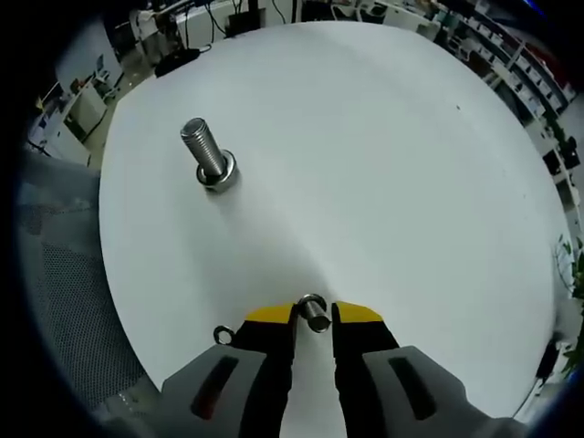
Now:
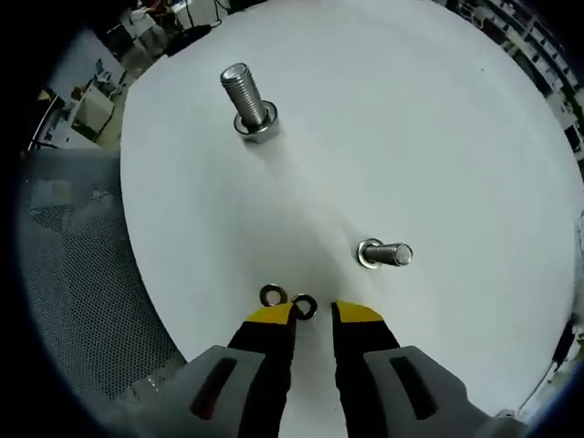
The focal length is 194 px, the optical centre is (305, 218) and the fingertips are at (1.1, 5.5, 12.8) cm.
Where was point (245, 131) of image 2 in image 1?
[205, 182]
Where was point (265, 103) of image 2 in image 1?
[225, 153]
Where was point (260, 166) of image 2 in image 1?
[221, 215]
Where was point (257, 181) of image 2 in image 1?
[215, 229]
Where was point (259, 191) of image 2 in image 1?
[217, 239]
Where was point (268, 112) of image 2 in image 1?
[227, 163]
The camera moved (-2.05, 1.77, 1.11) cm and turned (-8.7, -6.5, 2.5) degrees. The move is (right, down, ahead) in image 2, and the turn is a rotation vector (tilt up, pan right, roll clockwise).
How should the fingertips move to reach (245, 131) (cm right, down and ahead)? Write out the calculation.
Match in image 1: (205, 182)
Lens distortion: too large to triangulate
Depth by eye ≈ 13.5 cm
Right of the camera ≈ -4.6 cm
Down from the camera ≈ -6.7 cm
From the fingertips = (right, down, depth) - fingertips = (-4.6, -6.7, 13.5) - (1.1, 5.5, 12.8) = (-5.7, -12.2, 0.7) cm
Between the fingers? no
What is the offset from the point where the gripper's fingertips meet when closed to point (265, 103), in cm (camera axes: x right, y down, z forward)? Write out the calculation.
Match in image 1: (225, 153)
Lens distortion: too large to triangulate
Depth by eye ≈ 13.5 cm
Right of the camera ≈ -3.3 cm
Down from the camera ≈ -9.3 cm
From the fingertips = (right, down, depth) - fingertips = (-3.3, -9.3, 13.5) - (1.1, 5.5, 12.8) = (-4.4, -14.8, 0.7) cm
Between the fingers? no
